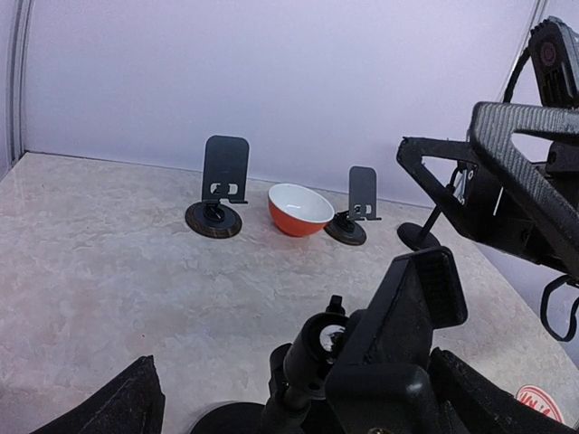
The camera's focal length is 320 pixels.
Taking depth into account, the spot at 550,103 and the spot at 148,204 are 0.518 m apart.
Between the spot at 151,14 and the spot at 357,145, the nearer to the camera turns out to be the spot at 151,14.
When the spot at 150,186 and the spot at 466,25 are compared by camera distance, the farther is the spot at 466,25.
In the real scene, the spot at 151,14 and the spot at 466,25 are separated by 0.725 m, point to point.
